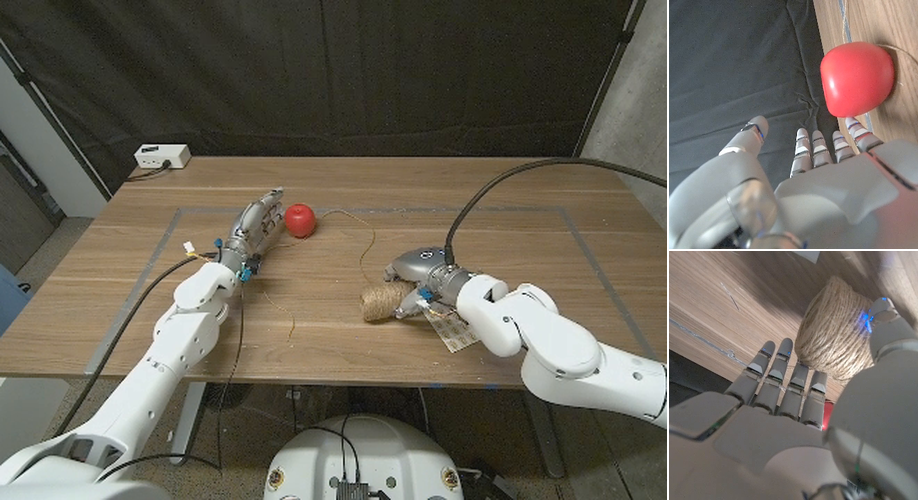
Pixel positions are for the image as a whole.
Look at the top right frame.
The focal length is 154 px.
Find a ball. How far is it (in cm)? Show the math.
Pixel: (855, 78)
Opposite edges: (823, 83), (893, 73)
Size in the image = sqrt((893 - 823)^2 + (83 - 73)^2) = 71 px
Physical size ≈ 7.0 cm
Distance = focal length * physical size / size in the image = 154 * 7.0 / 71 = 15.2 cm
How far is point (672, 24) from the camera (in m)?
0.646
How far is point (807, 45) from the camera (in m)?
0.555
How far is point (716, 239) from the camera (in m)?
0.045
